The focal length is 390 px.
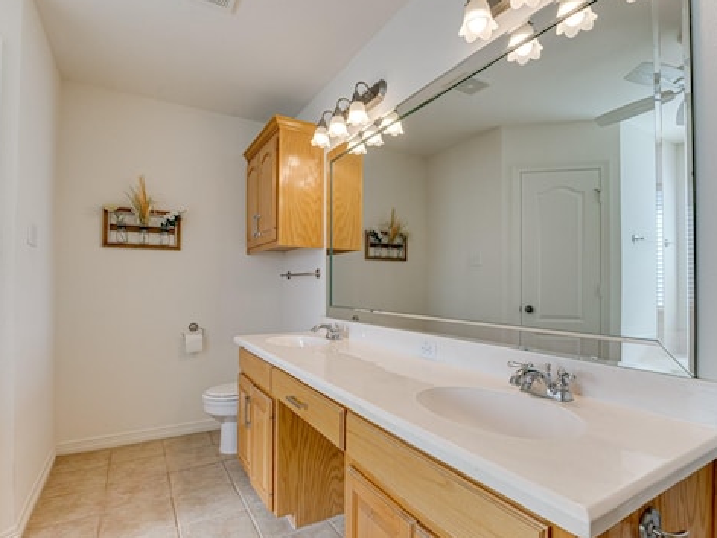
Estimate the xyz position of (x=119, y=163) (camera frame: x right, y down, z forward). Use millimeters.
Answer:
(-1588, -698, 2776)

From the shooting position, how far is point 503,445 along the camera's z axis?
678mm

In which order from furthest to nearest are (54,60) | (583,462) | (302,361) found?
(54,60) > (302,361) > (583,462)

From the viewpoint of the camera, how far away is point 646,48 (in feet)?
3.00

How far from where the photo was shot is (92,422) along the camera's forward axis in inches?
104

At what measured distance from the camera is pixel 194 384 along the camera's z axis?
293 cm

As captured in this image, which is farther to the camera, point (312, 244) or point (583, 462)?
point (312, 244)

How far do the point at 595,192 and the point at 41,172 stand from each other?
257 centimetres

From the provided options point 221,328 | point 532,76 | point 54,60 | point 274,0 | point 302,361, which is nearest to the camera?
point 532,76

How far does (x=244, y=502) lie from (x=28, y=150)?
1.93 metres

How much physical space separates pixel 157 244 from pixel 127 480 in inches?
58.7

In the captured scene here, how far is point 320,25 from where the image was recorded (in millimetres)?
2018

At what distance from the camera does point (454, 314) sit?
1.48 m

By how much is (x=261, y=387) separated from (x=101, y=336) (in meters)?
1.54

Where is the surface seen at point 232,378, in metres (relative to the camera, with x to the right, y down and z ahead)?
(-0.96, 0.85, 3.05)

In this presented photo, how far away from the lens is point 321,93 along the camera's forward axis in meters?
2.66

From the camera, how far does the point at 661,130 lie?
88cm

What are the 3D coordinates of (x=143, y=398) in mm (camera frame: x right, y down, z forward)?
(-1475, 908, 2789)

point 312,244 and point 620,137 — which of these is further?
point 312,244

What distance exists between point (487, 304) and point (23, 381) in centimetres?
207

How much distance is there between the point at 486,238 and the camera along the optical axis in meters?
1.37

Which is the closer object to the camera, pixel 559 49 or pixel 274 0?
pixel 559 49

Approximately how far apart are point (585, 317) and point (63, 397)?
3.02 meters
